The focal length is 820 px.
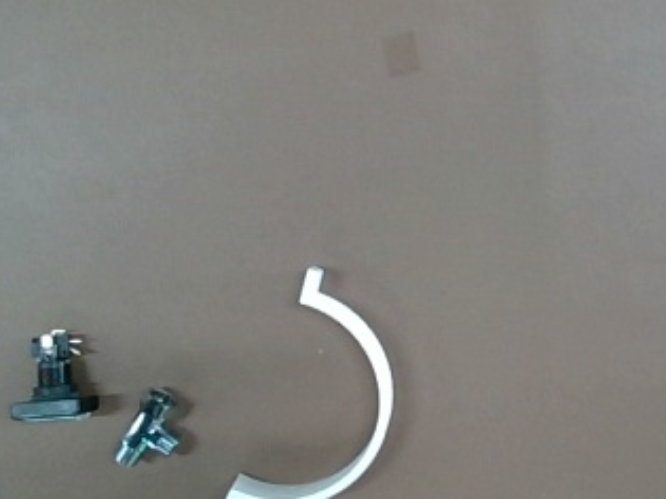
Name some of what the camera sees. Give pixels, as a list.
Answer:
- white half ring (385, 394)

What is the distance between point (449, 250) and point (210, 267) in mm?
176

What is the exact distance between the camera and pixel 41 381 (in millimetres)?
637

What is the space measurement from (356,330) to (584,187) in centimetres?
19.5

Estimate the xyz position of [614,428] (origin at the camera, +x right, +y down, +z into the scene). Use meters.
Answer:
(0.208, 0.133, 0.584)

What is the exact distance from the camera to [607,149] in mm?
568

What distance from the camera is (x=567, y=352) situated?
1.921 feet

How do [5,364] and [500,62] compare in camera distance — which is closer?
[500,62]

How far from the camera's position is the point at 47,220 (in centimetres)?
63.8

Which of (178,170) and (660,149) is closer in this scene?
(660,149)

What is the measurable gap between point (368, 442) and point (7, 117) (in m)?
0.357

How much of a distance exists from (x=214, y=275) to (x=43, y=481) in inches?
8.16

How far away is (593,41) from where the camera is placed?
0.564m

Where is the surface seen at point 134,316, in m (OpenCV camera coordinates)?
(-0.145, 0.049, 0.634)

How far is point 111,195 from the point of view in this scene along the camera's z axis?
2.063ft

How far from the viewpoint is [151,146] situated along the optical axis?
2.037 ft

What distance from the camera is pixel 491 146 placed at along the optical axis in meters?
0.582
